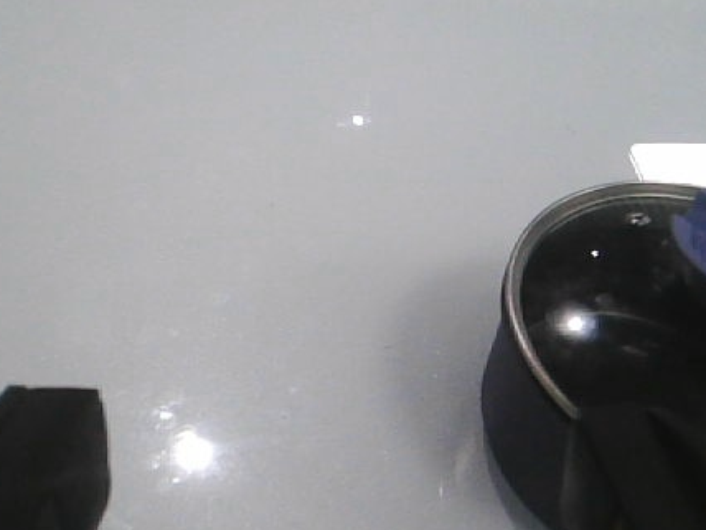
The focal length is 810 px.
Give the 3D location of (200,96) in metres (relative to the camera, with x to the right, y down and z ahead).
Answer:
(-0.111, -0.122, 0.588)

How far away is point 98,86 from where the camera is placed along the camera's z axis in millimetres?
587

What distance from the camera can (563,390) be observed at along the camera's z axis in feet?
1.068

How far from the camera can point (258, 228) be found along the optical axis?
0.501 metres

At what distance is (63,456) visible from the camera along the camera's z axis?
0.095 meters

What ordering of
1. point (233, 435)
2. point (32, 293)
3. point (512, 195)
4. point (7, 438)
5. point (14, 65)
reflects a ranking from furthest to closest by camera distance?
point (14, 65), point (512, 195), point (32, 293), point (233, 435), point (7, 438)

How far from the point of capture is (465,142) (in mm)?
574

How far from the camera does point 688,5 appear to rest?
73.1cm

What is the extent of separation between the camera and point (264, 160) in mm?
545

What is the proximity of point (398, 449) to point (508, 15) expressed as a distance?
1.435 ft

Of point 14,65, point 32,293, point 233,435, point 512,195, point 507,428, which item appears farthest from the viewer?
point 14,65

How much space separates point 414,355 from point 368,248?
84mm

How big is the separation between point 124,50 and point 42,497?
0.582m

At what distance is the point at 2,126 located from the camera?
0.548m

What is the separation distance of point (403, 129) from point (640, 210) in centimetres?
21.4

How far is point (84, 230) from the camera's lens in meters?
0.489

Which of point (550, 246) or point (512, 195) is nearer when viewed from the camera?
point (550, 246)

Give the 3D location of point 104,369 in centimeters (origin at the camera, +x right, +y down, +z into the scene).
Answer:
(-13.0, 5.4, 42.3)

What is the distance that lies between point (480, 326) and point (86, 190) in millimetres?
260

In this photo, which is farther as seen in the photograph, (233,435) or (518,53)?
(518,53)

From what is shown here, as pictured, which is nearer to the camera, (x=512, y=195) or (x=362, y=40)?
(x=512, y=195)

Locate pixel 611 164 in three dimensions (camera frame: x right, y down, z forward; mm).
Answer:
(180, -70, 569)

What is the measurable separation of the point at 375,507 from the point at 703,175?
0.347 meters
